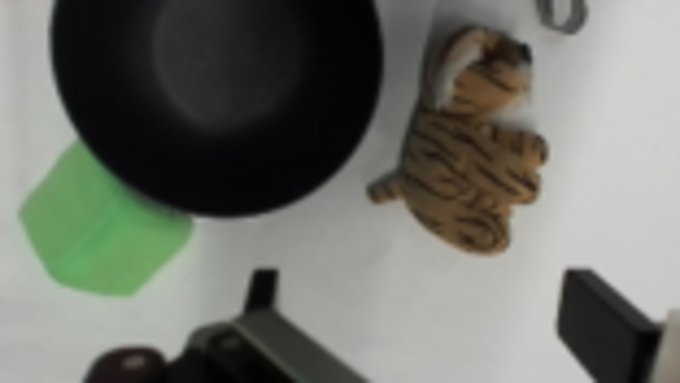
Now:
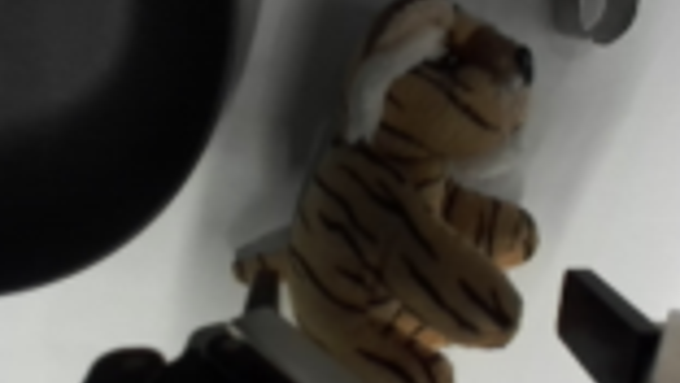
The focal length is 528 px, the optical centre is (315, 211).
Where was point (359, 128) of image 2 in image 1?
[441, 101]
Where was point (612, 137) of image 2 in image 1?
[587, 83]
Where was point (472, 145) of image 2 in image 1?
[503, 101]
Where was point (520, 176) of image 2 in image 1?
[534, 115]
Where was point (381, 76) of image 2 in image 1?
[451, 72]
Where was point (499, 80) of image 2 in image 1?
[513, 65]
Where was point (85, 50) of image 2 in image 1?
[277, 80]
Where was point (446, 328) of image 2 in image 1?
[503, 196]
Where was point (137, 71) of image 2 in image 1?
[308, 88]
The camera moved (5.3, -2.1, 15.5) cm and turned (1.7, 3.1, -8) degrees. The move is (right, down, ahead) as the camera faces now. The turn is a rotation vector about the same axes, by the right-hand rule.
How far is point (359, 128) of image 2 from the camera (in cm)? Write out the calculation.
Match in image 1: (441, 101)
Lens distortion: small
Without the rotation = (441, 101) rotated by (-1.7, -3.1, 8) degrees = (423, 135)
Shift in x = 423 - 359 = 64 px
Pixels from centre = 423 - 315 = 108 px
Depth = (focal length * move right - pixels from centre * move ahead) / shift = (528 * 5.3 - 108 * 15.5) / 64 = (2798.4 - 1674) / 64 = 1124.4 / 64 = 17.6 cm
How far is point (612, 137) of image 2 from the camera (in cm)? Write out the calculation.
Match in image 1: (587, 83)
Lens distortion: small
Without the rotation = (587, 83) rotated by (-1.7, -3.1, 8) degrees = (564, 138)
Shift in x = 564 - 612 = -48 px
Pixels from centre = 564 - 315 = 249 px
Depth = (focal length * move right - pixels from centre * move ahead) / shift = (528 * 5.3 - 249 * 15.5) / (-48) = (2798.4 - 3859.5) / (-48) = -1061.1 / (-48) = 22.1 cm
